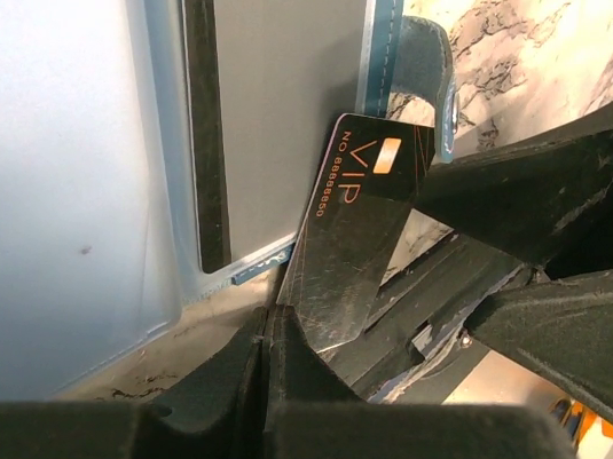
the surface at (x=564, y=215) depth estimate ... 0.193 meters
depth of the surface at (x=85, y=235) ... 0.087 meters
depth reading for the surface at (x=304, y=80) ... 0.118 meters
